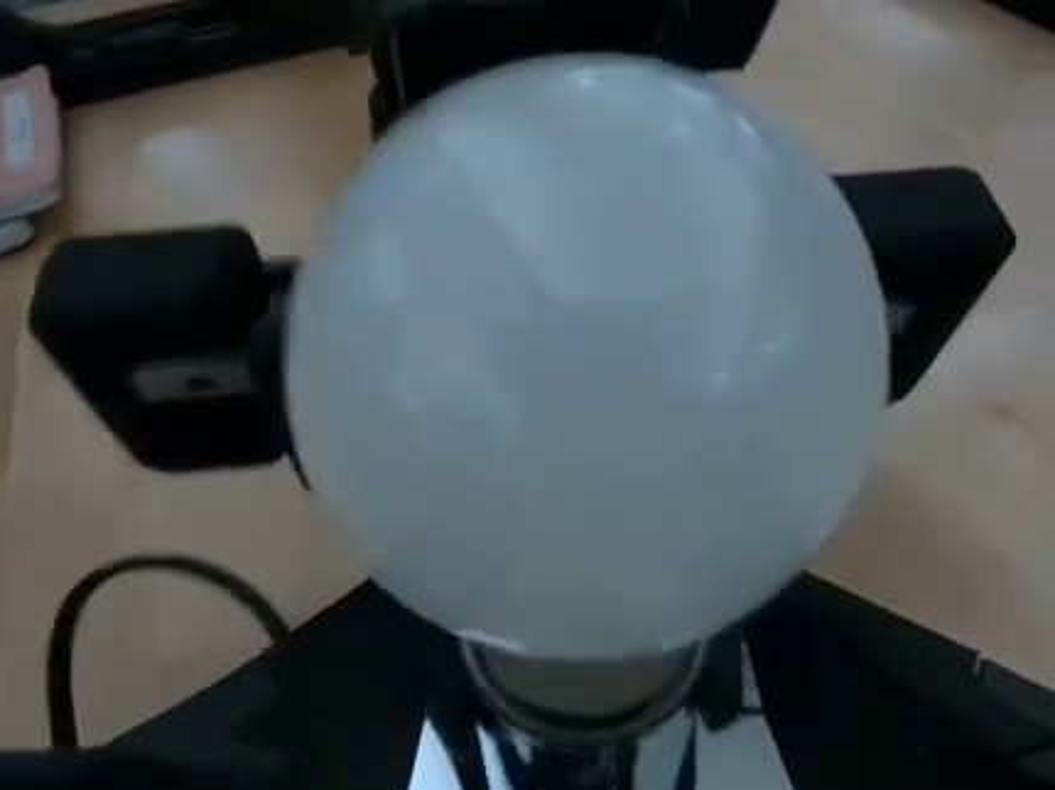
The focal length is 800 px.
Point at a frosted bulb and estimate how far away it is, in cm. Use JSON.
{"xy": [590, 334], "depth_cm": 6.3}
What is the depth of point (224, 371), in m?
0.157
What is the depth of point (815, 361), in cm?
6.7
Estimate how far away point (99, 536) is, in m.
0.233
